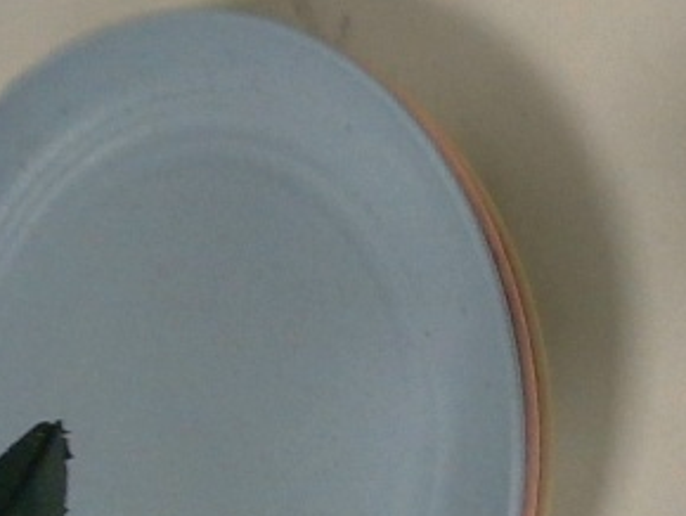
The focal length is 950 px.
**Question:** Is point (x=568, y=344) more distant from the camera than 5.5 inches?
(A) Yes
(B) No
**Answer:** (A) Yes

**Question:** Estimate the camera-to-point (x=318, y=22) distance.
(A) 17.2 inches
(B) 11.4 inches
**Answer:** (B) 11.4 inches

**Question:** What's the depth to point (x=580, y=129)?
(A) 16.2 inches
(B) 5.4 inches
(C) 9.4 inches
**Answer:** (C) 9.4 inches

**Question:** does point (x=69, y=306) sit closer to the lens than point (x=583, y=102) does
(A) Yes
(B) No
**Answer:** (B) No

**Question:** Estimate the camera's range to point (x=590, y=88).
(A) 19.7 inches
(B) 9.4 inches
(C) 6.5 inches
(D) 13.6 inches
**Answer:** (B) 9.4 inches

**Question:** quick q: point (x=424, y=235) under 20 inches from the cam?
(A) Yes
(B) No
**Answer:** (A) Yes

